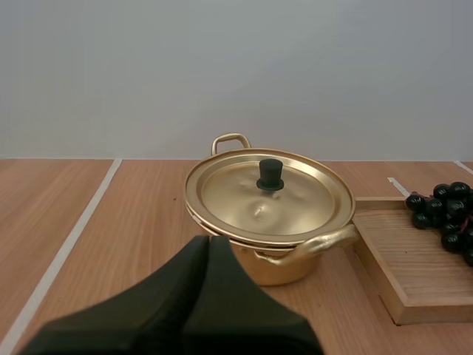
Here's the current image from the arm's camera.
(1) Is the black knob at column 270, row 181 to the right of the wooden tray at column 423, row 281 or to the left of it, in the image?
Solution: Left.
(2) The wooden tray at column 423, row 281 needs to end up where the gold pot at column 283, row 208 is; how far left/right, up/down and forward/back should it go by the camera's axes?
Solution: 0.141 metres to the left / 0.074 metres up / 0.018 metres back.
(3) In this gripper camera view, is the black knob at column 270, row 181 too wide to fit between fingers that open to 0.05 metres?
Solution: Nope.
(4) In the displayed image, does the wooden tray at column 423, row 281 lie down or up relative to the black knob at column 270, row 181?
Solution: Down.
